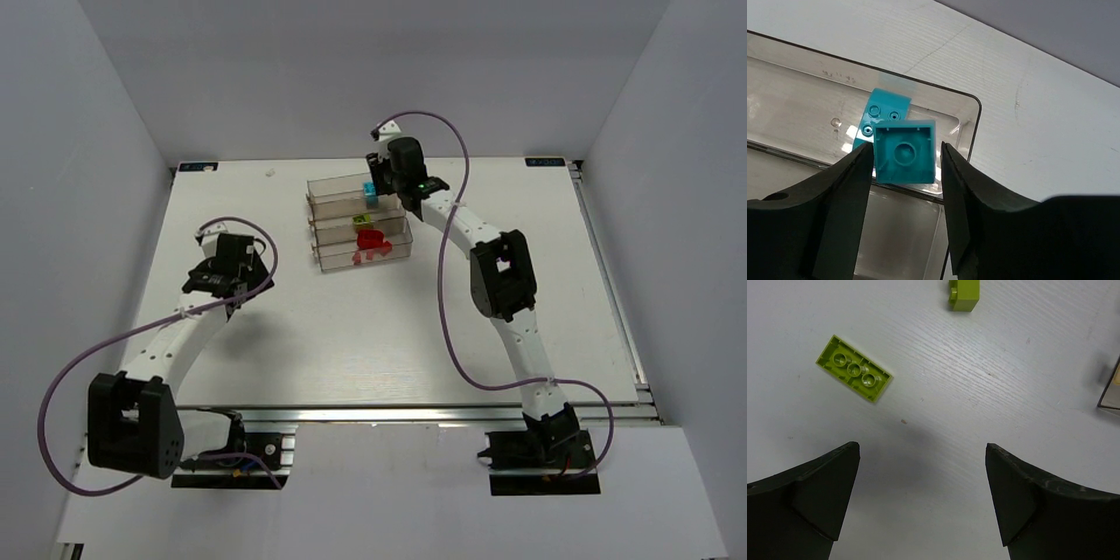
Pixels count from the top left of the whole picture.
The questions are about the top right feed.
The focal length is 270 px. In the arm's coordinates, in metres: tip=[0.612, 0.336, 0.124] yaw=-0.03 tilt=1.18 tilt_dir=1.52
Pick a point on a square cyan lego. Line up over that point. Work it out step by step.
Square cyan lego: pixel (904, 152)
Going straight down, the gripper lands at: (905, 152)
Offset right in the image ~ -0.001 m
Offset up in the image ~ 0.000 m
Image right, in the arm's axes = (cos(yaw), sin(yaw)) = (cos(-0.03), sin(-0.03)) = (1.000, -0.030)
Image up, in the arm's axes = (-sin(yaw), cos(yaw)) = (0.030, 1.000)
Move = offset right * image right + offset up * image up = -0.001 * (1.000, -0.030) + 0.000 * (0.030, 1.000) = (-0.001, 0.000) m
Target = tip + move = (0.612, 0.336) + (-0.001, 0.000) = (0.611, 0.336) m
Length of the move = sqrt((-0.001)**2 + 0.000**2) = 0.001 m
Lined up before the move (within 0.02 m)? 0.001 < 0.02, so yes
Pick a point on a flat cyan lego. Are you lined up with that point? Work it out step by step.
Flat cyan lego: pixel (881, 111)
Going straight down, the gripper lands at: (905, 152)
Offset right in the image ~ -0.019 m
Offset up in the image ~ 0.039 m
Image right, in the arm's axes = (cos(yaw), sin(yaw)) = (cos(-0.03), sin(-0.03)) = (1.000, -0.030)
Image up, in the arm's axes = (-sin(yaw), cos(yaw)) = (0.030, 1.000)
Move = offset right * image right + offset up * image up = -0.019 * (1.000, -0.030) + 0.039 * (0.030, 1.000) = (-0.018, 0.040) m
Target = tip + move = (0.612, 0.336) + (-0.018, 0.040) = (0.594, 0.376) m
Length of the move = sqrt((-0.018)**2 + 0.040**2) = 0.044 m
Lined up (within 0.02 m)? 0.044 >= 0.02, so no
